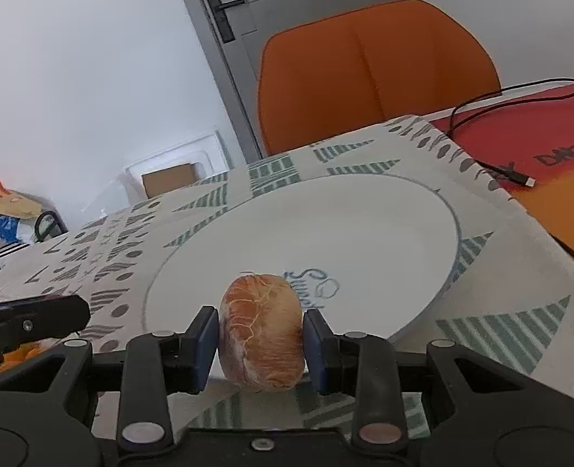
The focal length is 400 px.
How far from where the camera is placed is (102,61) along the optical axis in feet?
4.991

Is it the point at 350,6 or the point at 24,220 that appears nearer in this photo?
the point at 350,6

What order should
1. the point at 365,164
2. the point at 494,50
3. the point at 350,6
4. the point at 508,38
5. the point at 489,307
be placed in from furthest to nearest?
the point at 350,6 → the point at 494,50 → the point at 508,38 → the point at 365,164 → the point at 489,307

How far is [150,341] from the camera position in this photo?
0.300 feet

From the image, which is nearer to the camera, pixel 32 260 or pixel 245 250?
pixel 245 250

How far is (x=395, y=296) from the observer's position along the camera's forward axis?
23.2 cm

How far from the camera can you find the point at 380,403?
0.068 meters

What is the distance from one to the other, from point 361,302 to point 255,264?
0.326ft

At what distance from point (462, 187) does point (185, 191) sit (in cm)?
36.2

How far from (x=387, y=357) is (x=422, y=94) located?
0.751m

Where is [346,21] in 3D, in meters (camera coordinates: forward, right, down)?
(0.749, 0.128, -0.434)

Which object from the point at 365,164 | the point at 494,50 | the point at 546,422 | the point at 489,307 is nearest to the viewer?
the point at 546,422

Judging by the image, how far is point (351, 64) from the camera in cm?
74.4

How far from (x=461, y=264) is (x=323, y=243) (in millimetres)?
106

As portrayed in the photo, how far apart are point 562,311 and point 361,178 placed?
18.3 cm

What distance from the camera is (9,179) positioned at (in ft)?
5.618

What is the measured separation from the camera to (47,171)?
1721 mm

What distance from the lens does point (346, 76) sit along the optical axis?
0.744m

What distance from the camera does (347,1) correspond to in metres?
1.484

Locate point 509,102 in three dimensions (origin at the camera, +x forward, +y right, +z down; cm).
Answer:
(47.8, 31.1, -17.7)

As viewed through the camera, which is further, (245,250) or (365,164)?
(365,164)

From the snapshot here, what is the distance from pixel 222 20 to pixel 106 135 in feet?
2.411

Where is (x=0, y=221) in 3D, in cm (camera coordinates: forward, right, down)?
(162.4, -140.0, -4.8)
